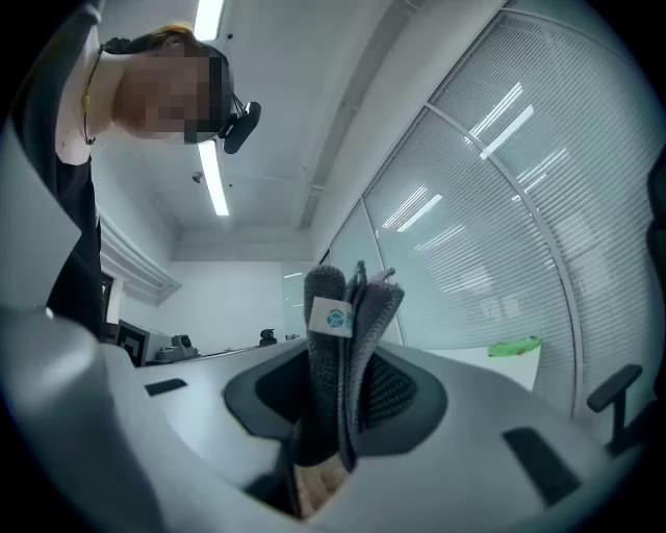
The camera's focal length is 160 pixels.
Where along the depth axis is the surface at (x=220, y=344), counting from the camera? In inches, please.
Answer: 73.6
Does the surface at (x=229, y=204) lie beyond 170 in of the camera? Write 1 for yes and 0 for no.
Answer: 0
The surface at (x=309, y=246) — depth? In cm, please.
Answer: 320.1
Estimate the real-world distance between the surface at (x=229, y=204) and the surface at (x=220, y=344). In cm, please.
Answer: 232.7
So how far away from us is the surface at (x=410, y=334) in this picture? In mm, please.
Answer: 1038
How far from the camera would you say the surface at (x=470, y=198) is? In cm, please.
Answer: 64.1
